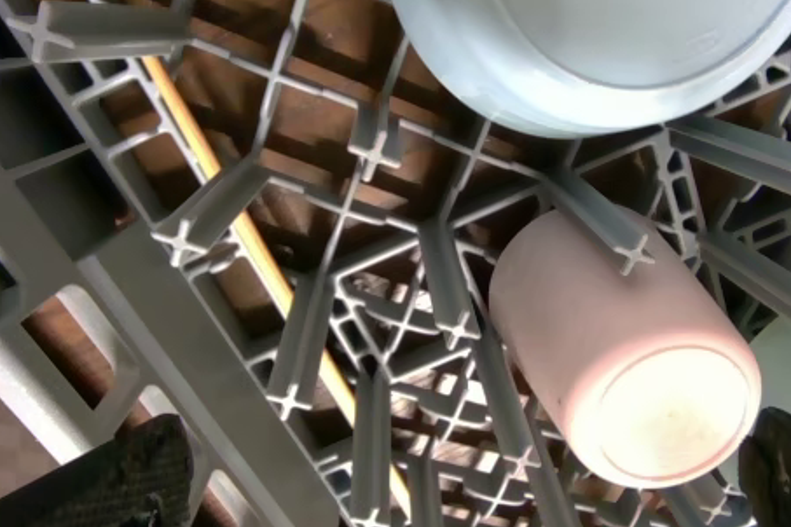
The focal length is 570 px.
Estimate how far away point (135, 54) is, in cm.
15.9
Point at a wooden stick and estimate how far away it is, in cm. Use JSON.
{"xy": [275, 281], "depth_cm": 22.6}
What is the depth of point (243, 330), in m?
0.247
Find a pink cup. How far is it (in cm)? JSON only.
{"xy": [631, 353], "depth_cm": 14.9}
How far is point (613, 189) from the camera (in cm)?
24.0
